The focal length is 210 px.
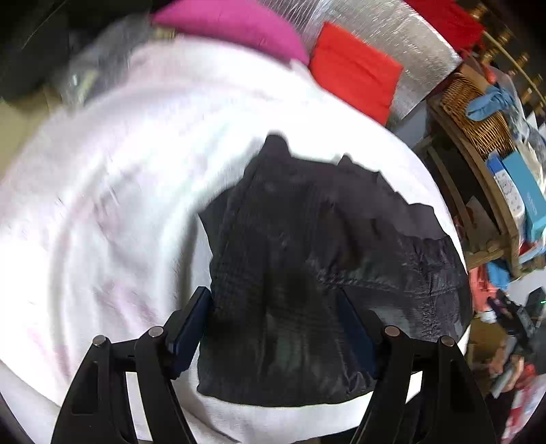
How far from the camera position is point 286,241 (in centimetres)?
17.3

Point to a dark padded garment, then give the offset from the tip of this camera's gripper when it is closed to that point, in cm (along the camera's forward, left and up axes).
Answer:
(307, 273), offset (3.6, -2.9, 0.3)

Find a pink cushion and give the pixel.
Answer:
(232,24)

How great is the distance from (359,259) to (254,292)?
4.28 inches

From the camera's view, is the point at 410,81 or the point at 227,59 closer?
the point at 227,59

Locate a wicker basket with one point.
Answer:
(488, 134)

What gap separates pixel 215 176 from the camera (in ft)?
0.806

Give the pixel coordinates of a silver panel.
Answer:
(392, 30)

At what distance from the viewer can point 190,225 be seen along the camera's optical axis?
0.679ft

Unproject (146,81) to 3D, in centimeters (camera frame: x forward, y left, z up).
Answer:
(31.7, 28.9, 35.0)

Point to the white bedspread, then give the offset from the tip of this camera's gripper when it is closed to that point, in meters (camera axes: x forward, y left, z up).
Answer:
(119, 204), offset (0.054, 0.168, 0.067)

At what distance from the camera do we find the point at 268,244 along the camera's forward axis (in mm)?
167

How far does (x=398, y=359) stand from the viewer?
0.052 meters

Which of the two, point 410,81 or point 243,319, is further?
point 410,81

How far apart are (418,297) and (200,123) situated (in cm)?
39.1

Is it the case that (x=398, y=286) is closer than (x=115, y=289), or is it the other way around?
(x=115, y=289)

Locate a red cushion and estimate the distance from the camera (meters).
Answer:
(351,68), 0.565 meters

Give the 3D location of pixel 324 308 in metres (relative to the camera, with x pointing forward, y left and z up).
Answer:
(0.153, -0.041, -0.058)

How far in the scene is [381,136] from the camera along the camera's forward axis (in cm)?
55.1

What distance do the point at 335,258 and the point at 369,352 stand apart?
12.1 centimetres

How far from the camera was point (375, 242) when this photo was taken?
0.214 m

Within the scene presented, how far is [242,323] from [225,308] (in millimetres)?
14

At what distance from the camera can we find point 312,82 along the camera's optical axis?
0.488 metres
